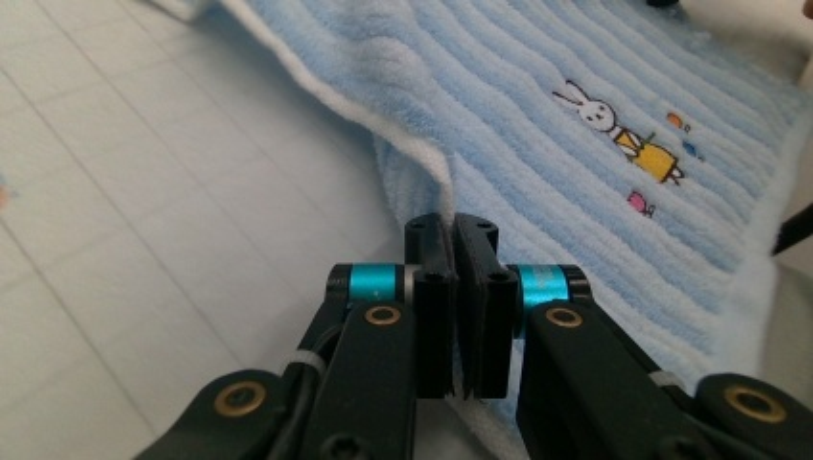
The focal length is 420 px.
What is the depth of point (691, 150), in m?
0.156
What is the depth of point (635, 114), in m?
0.161
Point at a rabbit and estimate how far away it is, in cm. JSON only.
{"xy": [652, 158], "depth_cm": 14.9}
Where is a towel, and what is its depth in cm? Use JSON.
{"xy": [568, 119], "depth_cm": 15.7}
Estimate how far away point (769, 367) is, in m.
0.113
